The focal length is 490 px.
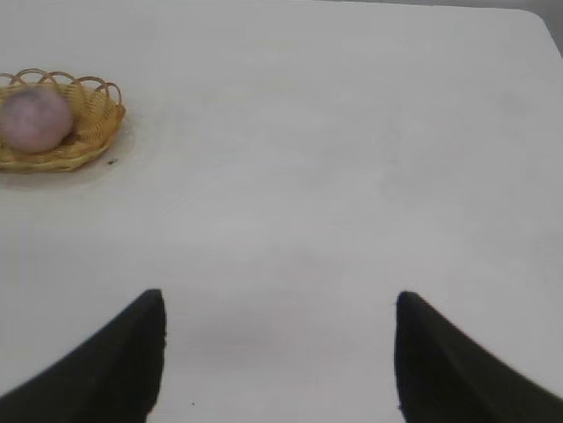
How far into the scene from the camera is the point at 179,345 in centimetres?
34.0

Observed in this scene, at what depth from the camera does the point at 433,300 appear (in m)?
0.363

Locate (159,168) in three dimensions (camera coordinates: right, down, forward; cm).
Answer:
(-11.0, -3.9, 44.6)

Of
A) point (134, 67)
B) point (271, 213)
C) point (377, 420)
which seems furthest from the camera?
point (134, 67)

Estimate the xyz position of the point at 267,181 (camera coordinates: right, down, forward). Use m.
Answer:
(-0.012, -0.027, 0.438)

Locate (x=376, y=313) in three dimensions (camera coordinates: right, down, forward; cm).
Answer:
(6.8, 7.3, 35.5)

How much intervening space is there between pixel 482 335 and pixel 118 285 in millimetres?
263

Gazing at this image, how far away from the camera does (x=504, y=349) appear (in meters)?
0.339

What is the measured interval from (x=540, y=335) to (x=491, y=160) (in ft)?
0.571

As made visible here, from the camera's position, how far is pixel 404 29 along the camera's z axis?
601 millimetres

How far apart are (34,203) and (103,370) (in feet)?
1.247

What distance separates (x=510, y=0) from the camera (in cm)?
65.8

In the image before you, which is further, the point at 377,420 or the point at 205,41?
the point at 205,41

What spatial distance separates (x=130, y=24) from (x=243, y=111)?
0.210 m

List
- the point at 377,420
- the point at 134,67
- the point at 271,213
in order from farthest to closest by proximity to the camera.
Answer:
the point at 134,67, the point at 271,213, the point at 377,420

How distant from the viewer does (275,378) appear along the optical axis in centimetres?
32.6

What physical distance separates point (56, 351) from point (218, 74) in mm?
326

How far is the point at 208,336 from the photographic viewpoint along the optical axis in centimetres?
34.4

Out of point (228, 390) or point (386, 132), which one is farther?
point (386, 132)

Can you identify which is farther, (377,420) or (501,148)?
(501,148)

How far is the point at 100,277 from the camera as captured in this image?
0.373 meters

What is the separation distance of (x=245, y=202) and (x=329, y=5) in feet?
1.138

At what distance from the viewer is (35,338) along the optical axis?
1.125 feet
